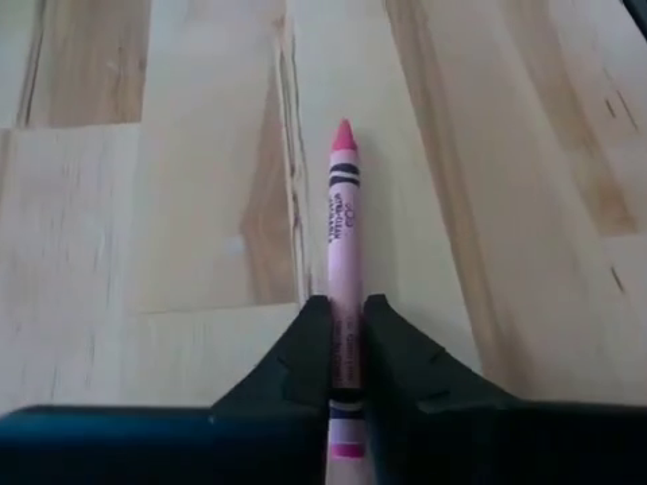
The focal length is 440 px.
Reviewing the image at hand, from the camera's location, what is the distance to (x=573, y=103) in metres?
0.111

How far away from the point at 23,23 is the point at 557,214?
144mm

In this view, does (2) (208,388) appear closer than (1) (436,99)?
Yes

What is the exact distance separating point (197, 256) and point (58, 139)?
0.047m

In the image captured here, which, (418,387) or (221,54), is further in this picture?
(221,54)

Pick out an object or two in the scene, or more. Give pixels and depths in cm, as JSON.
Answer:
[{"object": "pink crayon", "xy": [341, 256], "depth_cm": 8.9}]

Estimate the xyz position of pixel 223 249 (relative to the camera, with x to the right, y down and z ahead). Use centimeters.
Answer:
(-2.1, 0.2, 9.2)

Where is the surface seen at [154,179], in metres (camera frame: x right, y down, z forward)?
(-0.038, -0.014, 0.097)

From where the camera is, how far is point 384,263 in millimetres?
92

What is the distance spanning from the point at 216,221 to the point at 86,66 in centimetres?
5.7

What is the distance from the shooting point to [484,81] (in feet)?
0.367

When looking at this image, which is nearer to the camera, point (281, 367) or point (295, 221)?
point (281, 367)

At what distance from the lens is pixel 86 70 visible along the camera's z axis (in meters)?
0.109

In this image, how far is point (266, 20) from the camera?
117 mm

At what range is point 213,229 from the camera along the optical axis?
0.093 metres

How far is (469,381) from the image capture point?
6.6 centimetres

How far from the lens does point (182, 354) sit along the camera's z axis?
8.3 cm

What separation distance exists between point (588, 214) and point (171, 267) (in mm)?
91
